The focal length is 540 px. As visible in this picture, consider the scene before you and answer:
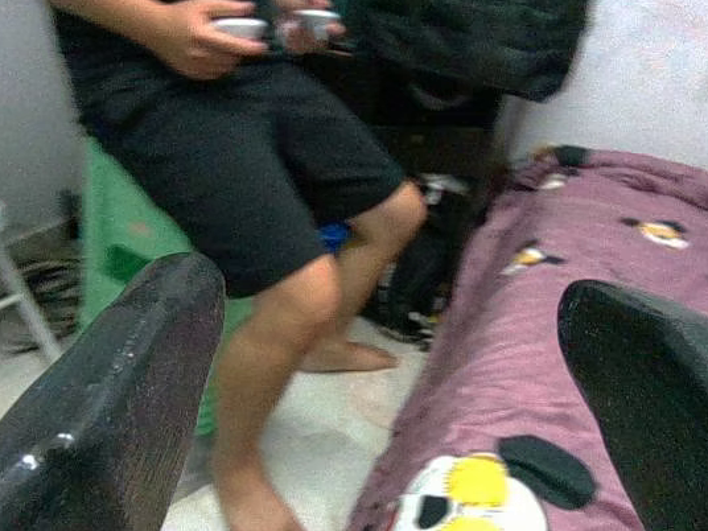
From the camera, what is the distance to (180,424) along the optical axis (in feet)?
0.272

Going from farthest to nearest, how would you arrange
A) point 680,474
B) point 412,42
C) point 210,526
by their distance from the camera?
point 412,42
point 210,526
point 680,474

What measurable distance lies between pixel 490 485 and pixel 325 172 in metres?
0.567

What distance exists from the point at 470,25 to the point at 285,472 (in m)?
0.928

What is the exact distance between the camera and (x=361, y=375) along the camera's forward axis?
1.267 m

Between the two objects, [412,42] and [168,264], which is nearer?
[168,264]

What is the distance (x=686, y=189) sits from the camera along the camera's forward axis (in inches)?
50.37

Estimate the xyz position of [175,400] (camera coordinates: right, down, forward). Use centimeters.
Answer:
(-2.6, 2.0, 7.8)

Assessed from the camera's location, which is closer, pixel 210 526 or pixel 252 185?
pixel 252 185

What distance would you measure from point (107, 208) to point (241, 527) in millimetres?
595

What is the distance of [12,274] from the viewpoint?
1103 mm

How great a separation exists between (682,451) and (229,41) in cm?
70.2

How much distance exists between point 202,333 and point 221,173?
2.170 ft

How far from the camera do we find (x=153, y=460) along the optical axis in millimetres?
72

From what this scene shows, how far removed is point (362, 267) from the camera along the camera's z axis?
1056 mm

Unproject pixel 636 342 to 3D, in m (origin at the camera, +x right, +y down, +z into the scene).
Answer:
(0.041, 0.011, 0.079)

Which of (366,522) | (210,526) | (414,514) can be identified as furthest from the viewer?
(210,526)

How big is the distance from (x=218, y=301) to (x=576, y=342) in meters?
0.067

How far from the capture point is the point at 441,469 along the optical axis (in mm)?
584

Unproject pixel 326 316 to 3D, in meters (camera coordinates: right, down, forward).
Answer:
(-0.037, 0.069, 0.733)

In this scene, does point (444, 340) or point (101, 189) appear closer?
point (101, 189)

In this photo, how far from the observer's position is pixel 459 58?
41.96 inches

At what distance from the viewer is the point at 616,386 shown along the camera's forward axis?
8.4cm
